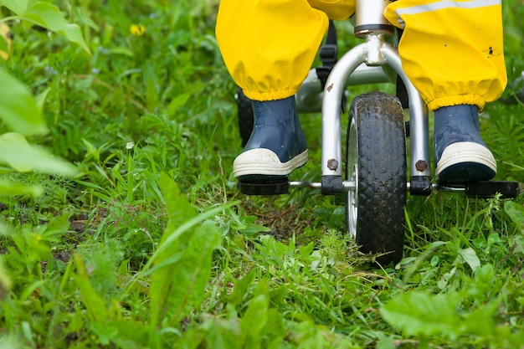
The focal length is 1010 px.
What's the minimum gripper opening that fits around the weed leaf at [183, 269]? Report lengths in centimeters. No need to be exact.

about 6 cm

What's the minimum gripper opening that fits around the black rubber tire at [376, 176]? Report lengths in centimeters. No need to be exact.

about 7 cm

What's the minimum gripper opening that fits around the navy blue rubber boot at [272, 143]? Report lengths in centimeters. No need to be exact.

about 8 cm

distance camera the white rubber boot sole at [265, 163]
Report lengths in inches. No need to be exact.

about 50 in

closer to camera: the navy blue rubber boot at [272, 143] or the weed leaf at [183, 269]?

the weed leaf

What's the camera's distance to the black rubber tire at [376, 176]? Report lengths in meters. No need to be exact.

about 1.20 m

